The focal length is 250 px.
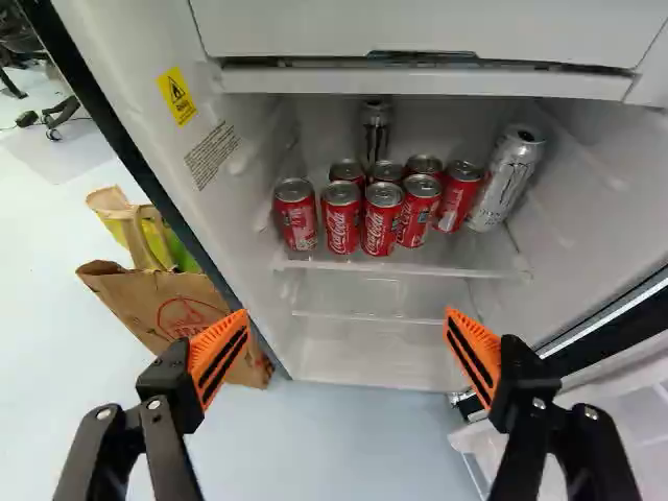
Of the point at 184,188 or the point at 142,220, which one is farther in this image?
the point at 142,220

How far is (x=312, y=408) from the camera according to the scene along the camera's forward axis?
58.8 cm

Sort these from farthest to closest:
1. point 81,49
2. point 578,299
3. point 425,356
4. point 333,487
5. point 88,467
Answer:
point 425,356 → point 333,487 → point 578,299 → point 81,49 → point 88,467

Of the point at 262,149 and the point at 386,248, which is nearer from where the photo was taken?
the point at 262,149

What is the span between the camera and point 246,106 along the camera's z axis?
27.9 cm

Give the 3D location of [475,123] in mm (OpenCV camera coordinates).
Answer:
(245, -255, 463)

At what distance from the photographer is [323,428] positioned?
56.1 centimetres

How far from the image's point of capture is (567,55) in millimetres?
176

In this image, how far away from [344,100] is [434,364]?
64.3 cm

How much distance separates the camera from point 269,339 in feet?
1.383

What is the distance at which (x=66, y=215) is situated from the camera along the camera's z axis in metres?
1.075

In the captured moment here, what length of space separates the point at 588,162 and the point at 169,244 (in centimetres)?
92.4

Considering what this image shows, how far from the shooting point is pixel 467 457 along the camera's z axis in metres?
0.520

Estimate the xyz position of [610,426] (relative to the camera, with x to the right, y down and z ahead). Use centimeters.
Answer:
(10.3, 6.5, 9.3)

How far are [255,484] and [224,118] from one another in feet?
2.132

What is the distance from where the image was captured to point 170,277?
48.1cm

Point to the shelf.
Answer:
[397,267]

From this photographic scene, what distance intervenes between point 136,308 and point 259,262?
382mm
